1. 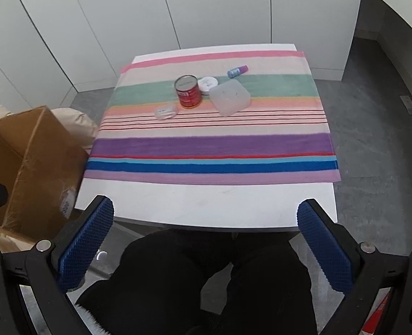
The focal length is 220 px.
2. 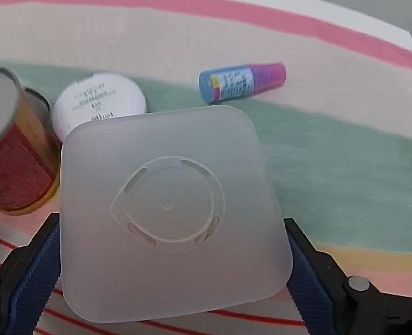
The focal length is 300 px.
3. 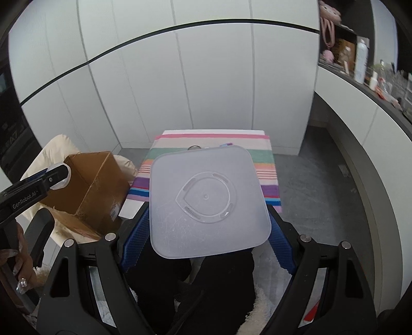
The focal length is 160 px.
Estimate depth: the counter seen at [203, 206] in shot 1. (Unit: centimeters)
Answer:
40cm
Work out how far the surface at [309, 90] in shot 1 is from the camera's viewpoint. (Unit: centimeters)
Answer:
48cm
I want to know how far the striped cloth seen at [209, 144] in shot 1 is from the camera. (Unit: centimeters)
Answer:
46cm
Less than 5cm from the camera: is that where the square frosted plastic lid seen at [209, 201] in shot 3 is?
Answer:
no
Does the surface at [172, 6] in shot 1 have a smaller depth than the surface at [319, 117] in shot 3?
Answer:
yes
